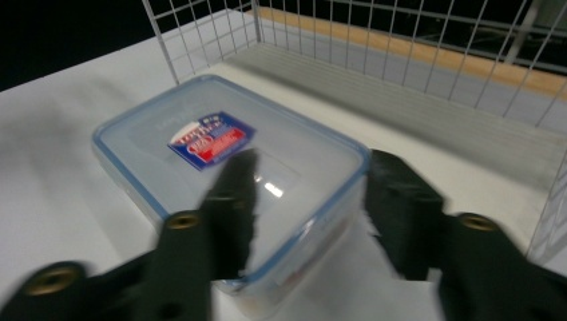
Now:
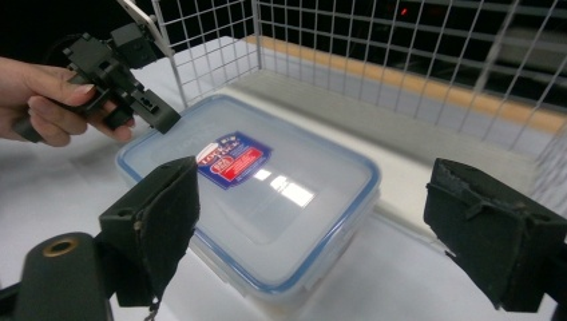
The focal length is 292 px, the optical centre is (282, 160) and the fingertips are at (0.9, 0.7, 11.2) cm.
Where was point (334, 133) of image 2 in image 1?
[334, 110]
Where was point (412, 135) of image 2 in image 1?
[420, 111]
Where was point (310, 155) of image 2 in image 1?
[297, 135]
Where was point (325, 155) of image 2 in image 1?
[313, 135]
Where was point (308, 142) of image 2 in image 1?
[295, 120]
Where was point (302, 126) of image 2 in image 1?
[294, 106]
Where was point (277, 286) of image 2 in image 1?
[243, 279]
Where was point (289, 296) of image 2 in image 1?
[258, 290]
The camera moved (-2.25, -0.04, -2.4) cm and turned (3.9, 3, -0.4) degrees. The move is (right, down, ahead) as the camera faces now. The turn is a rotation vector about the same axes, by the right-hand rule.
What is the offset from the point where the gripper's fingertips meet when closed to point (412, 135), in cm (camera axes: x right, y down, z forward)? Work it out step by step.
Match in image 1: (420, 111)
Lens distortion: small
Corrected for the turn = (420, 111) rotated by (-3.9, -3, 0.4) degrees = (401, 133)
Disparity in x = 401 - 412 = -11 px
Pixels from centre = 401 - 282 = 119 px
Depth = (focal length * move right - pixels from centre * move ahead) / disparity = (292 * (-2.25) - 119 * (-2.4)) / (-11) = (-657 - (-285.6)) / (-11) = -371.4 / (-11) = 33.8 cm
Right of the camera = (x - centre x) * depth / focal length = (412 - 282) * 33.8 / 292 = 15.0 cm
Down from the camera = (y - centre y) * depth / focal length = (135 - 160) * 33.8 / 292 = -2.9 cm
From the fingertips = (right, down, depth) - fingertips = (15.0, -2.9, 33.8) - (0.9, 0.7, 11.2) = (14.1, -3.6, 22.6) cm
Would closing now pinch that exact spot? no
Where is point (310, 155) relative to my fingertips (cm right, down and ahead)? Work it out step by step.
Match in image 1: (297, 135)
Lens distortion: small
Corrected for the turn = (297, 135) rotated by (-3.9, -3, 0.4) degrees = (282, 155)
Disparity in x = 282 - 310 = -28 px
Pixels from centre = 282 - 282 = 0 px
Depth = (focal length * move right - pixels from centre * move ahead) / disparity = (292 * (-2.25) - 0 * (-2.4)) / (-28) = (-657 - 0) / (-28) = -657 / (-28) = 23.5 cm
Right of the camera = (x - centre x) * depth / focal length = (310 - 282) * 23.5 / 292 = 2.3 cm
Down from the camera = (y - centre y) * depth / focal length = (155 - 160) * 23.5 / 292 = -0.4 cm
From the fingertips = (right, down, depth) - fingertips = (2.3, -0.4, 23.5) - (0.9, 0.7, 11.2) = (1.4, -1.1, 12.3) cm
Would closing now pinch that exact spot? no
